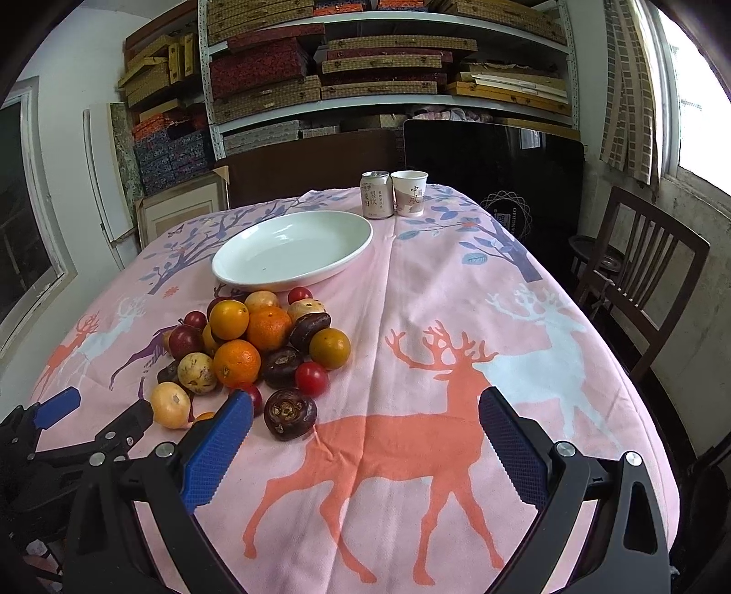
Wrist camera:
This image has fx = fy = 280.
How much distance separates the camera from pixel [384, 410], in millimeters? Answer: 217 millimeters.
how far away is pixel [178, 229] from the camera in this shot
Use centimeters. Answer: 68.3 centimeters.
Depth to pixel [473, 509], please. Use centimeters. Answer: 14.1 centimeters.
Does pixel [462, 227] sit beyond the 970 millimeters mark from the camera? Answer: No.
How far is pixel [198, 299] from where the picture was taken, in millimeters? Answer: 371 millimeters.
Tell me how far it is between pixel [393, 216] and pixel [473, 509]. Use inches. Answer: 20.4 inches.
